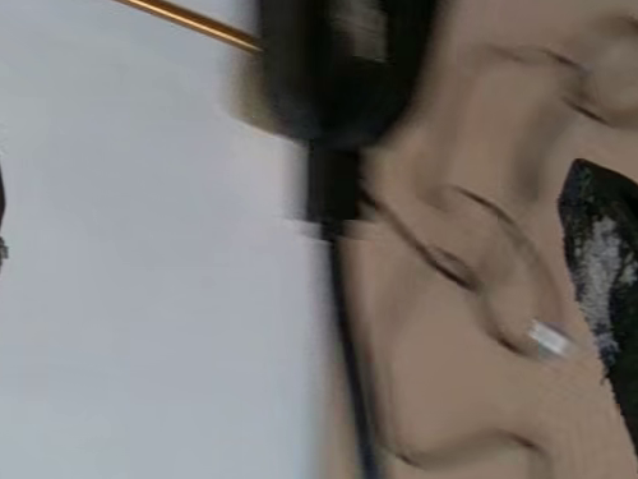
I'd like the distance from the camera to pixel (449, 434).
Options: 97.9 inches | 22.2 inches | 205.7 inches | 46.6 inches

22.2 inches

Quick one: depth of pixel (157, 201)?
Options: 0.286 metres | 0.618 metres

0.618 metres

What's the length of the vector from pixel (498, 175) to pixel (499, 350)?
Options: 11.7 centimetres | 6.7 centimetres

11.7 centimetres

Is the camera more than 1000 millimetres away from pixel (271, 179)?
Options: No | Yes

No

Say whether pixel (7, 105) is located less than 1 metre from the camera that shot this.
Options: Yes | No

Yes

